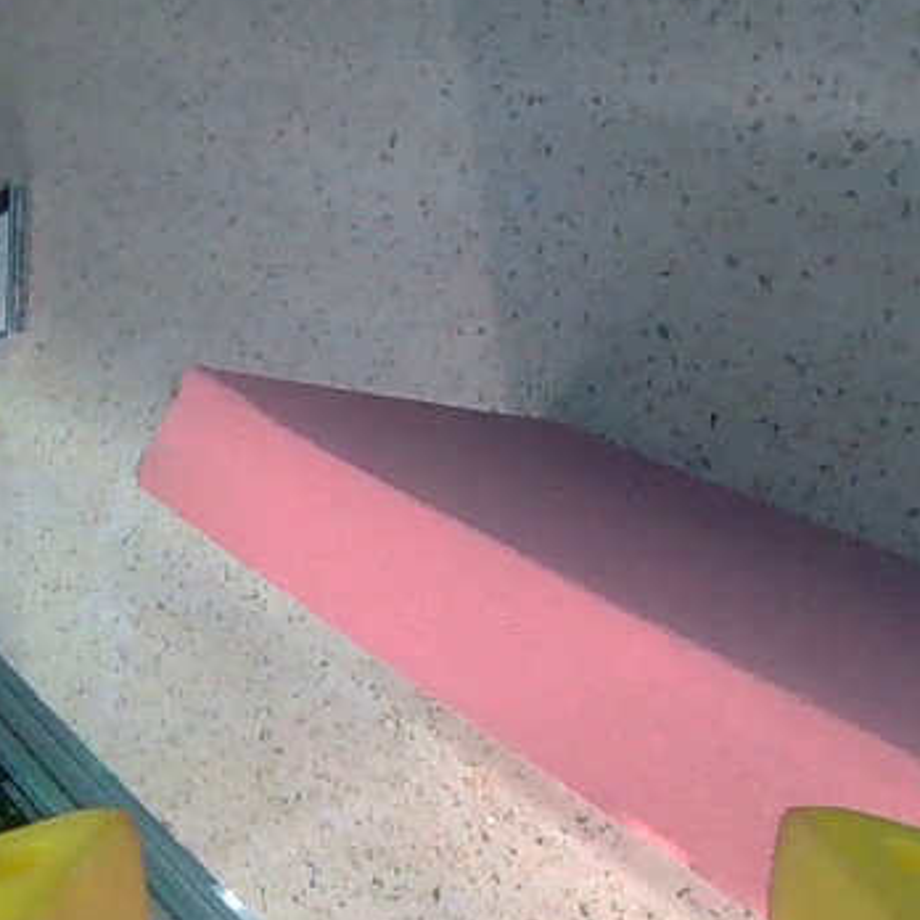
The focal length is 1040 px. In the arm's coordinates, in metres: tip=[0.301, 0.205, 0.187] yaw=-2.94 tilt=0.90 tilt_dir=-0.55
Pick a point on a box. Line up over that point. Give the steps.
Box: at (701, 625)
Spot straight below the gripper: (710, 785)
Offset right in the image ≈ -0.005 m
Offset up in the image ≈ 0.019 m
Image right, in the arm's axes = (cos(yaw), sin(yaw)) = (cos(-2.94), sin(-2.94)) = (-0.980, -0.200)
Image up, in the arm's axes = (-sin(yaw), cos(yaw)) = (0.200, -0.980)
Move = offset right × image right + offset up × image up = -0.005 × (-0.980, -0.200) + 0.019 × (0.200, -0.980) = (0.009, -0.018) m
Goal = tip + move = (0.301, 0.205) + (0.009, -0.018) = (0.310, 0.187) m
Distance to move = √(0.009² + (-0.018)²) = 0.02012 m
Already lined up (within 0.02 m)? 0.02012 ≥ 0.02, so no
